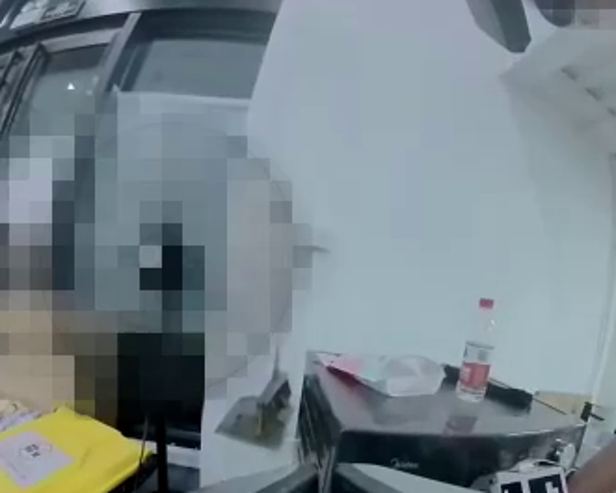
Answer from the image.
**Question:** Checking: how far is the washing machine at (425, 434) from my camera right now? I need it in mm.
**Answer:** About 320 mm.

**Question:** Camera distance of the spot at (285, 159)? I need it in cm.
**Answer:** About 114.4 cm.

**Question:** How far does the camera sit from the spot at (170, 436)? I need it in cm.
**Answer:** About 126.5 cm.

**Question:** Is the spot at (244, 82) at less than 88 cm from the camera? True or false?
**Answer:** False.

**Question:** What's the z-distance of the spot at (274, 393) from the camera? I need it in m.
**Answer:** About 0.882 m.

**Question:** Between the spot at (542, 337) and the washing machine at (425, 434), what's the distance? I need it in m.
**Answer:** About 1.381 m.

